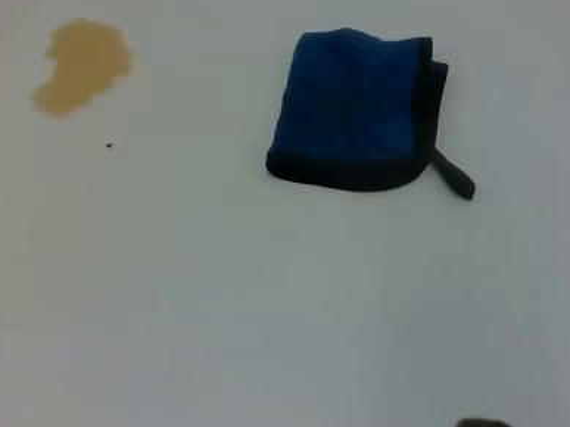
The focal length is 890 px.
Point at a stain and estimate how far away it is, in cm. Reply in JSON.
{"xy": [81, 65], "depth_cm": 63.6}
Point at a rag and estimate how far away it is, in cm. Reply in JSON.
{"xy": [354, 112], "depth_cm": 58.5}
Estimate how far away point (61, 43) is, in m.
0.647
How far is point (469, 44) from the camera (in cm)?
63.9
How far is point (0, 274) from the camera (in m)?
0.547
